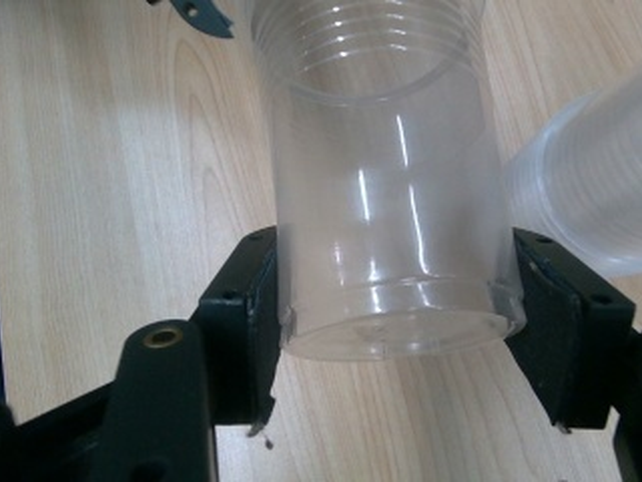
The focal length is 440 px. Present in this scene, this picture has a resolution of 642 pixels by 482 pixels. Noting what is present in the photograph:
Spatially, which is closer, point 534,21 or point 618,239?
point 618,239

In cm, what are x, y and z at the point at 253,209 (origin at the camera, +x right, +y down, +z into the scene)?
(-3.8, -1.8, 25.4)

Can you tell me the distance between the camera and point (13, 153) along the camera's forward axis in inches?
10.56

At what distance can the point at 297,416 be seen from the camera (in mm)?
229

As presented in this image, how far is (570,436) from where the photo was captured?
221 millimetres

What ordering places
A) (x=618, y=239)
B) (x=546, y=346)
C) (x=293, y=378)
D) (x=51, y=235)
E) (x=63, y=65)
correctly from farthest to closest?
(x=63, y=65)
(x=51, y=235)
(x=293, y=378)
(x=618, y=239)
(x=546, y=346)

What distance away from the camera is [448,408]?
227mm

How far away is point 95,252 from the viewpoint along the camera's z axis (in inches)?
10.01

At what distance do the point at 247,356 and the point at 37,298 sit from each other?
0.23 metres

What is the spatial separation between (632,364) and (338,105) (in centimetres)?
6.5

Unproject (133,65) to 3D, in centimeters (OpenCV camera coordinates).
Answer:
(-11.6, -10.9, 27.7)

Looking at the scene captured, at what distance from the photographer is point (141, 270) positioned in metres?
0.25

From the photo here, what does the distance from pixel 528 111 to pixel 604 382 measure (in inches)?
9.25

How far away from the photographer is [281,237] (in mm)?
86

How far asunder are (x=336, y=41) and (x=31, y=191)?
9.85 inches

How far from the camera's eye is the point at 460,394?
22.8 cm

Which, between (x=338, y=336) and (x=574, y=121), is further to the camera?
(x=574, y=121)

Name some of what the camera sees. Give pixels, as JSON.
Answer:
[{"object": "single clear cup", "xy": [388, 181]}]
